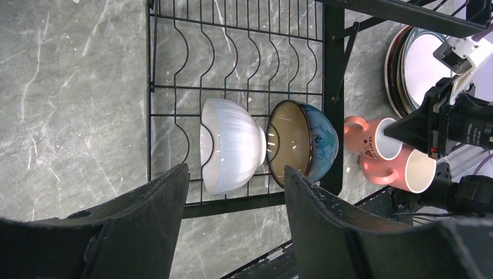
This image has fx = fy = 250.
Would the dark blue bowl located at <324, 138> survive a crop that discards the right half of the image? Answer: no
Dragging the smaller mug located at <367, 142> to the left in the image: toward the centre or away from the centre? Answer: toward the centre
If the photo were rotated 180 degrees, which side would the smaller mug located at <367, 142> end up on, left or right? Answer: left
